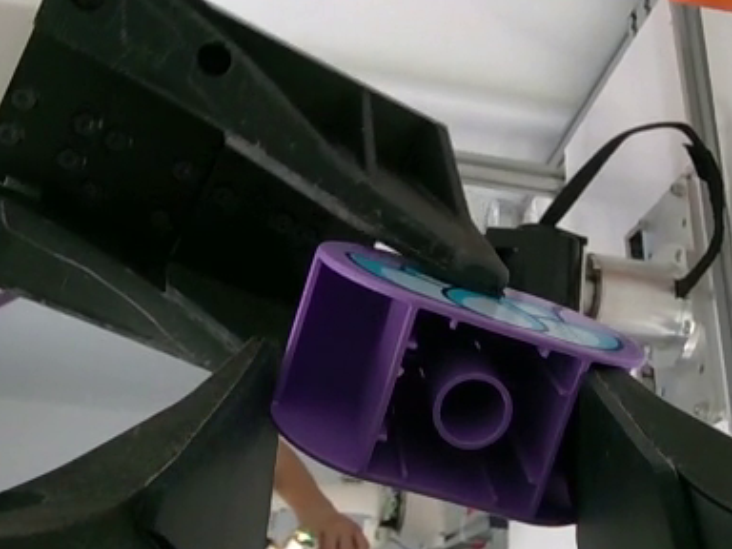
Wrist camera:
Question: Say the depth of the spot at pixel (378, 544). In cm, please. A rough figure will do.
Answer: 115 centimeters

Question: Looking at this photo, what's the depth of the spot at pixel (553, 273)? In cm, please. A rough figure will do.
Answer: 51 centimeters

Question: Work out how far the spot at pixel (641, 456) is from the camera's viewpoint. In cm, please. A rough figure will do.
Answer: 8 centimeters

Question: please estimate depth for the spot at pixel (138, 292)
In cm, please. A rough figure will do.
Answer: 18 centimeters

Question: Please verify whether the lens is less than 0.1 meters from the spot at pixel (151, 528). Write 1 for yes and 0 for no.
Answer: 1

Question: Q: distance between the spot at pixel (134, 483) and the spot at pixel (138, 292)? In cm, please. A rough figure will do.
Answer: 10 centimeters

